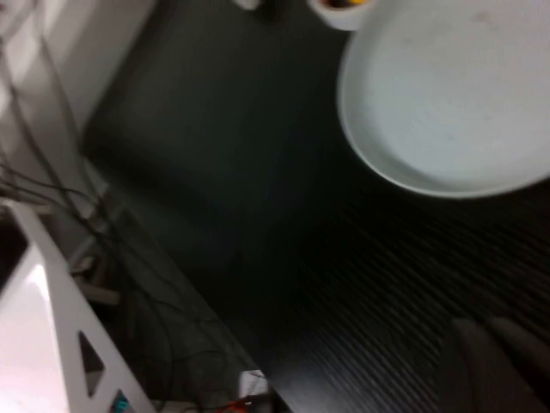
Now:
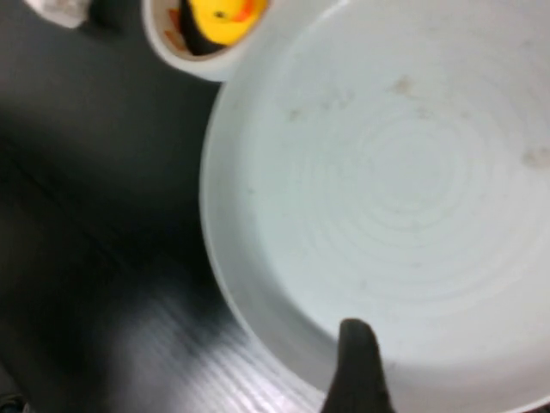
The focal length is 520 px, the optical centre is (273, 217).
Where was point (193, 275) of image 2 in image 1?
[321, 157]
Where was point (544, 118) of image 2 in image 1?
out of view
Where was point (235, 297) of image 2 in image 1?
[358, 149]
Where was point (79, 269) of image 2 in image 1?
[232, 164]
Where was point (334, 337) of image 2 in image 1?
[423, 180]
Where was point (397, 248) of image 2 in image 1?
[476, 122]
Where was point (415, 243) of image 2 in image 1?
[489, 118]
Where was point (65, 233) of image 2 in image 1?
[226, 141]
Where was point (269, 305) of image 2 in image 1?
[380, 157]
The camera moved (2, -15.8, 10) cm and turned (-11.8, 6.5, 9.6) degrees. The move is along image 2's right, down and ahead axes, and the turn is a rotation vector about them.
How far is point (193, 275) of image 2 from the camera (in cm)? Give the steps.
Same point in image 1: (321, 157)
Lens distortion: small
Without the rotation = (321, 157) rotated by (11.8, -6.5, -9.6) degrees = (242, 42)
Disparity in y = 42 − 275 = -233 px
Pixels from centre = 42 − 217 = -175 px
Depth = (focal length × move down − pixels from centre × move ahead) ÷ disparity = (520 × (-15.8) − (-175) × 10) ÷ (-233) = (-8216 − (-1750)) ÷ (-233) = -6466 ÷ (-233) = 27.8 cm
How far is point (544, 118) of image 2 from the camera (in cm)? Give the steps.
Same point in image 1: out of view, so can't triangulate
Estimated depth ≈ 19.6 cm
